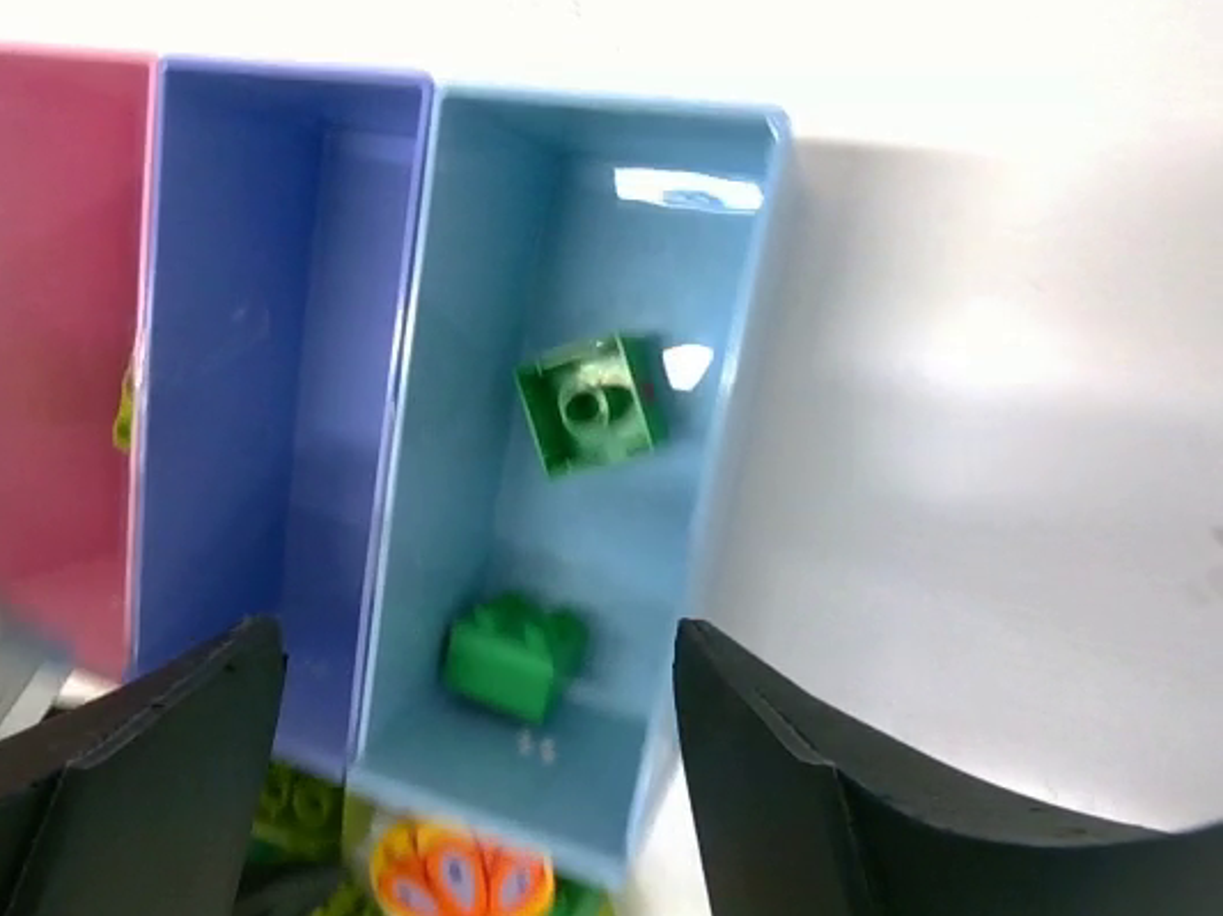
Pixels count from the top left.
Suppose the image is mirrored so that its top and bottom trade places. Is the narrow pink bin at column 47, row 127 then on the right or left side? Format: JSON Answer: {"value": "left"}
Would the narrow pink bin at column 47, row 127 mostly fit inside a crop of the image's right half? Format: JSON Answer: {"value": "no"}
